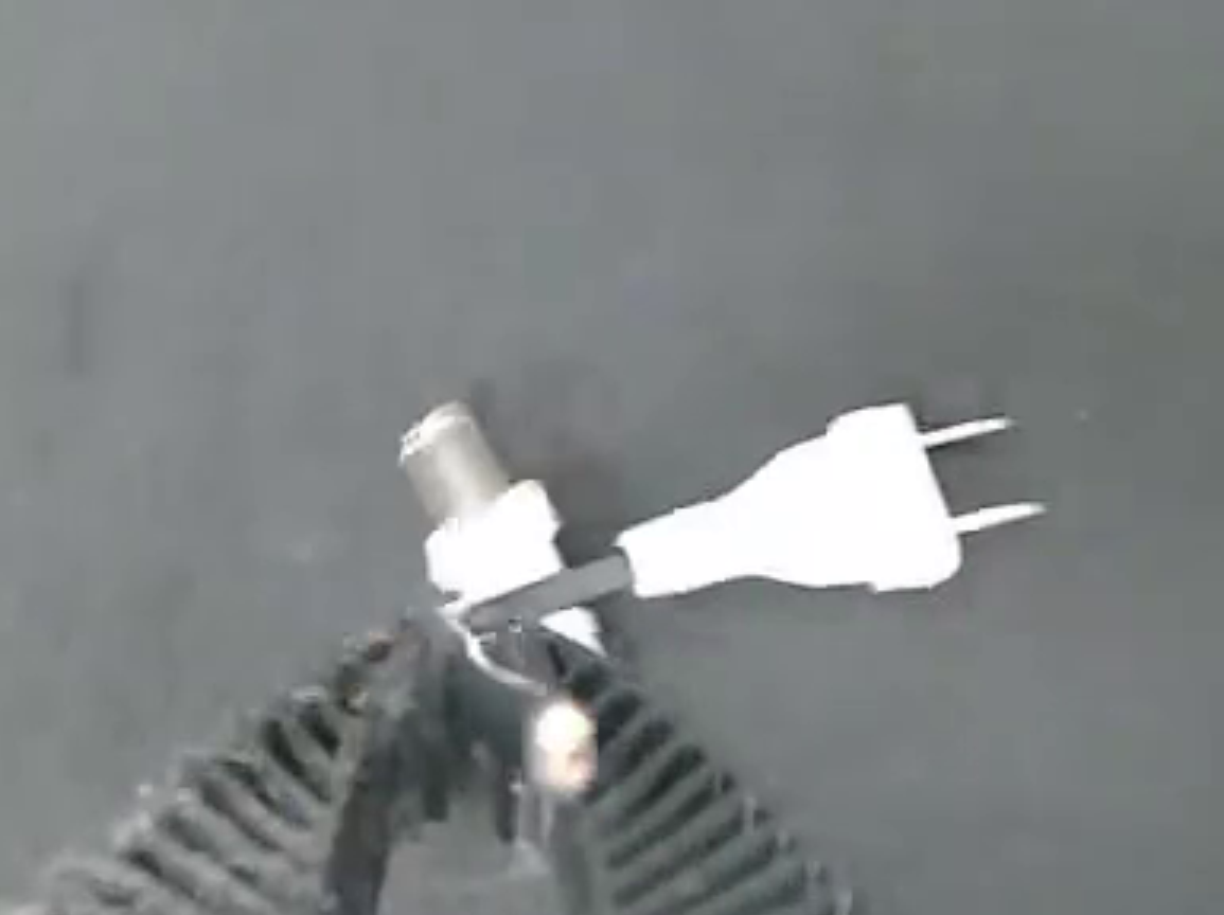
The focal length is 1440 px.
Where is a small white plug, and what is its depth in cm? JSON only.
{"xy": [844, 509], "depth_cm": 19.6}
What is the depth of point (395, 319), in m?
0.204
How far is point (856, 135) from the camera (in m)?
0.199
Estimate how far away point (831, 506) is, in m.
0.197
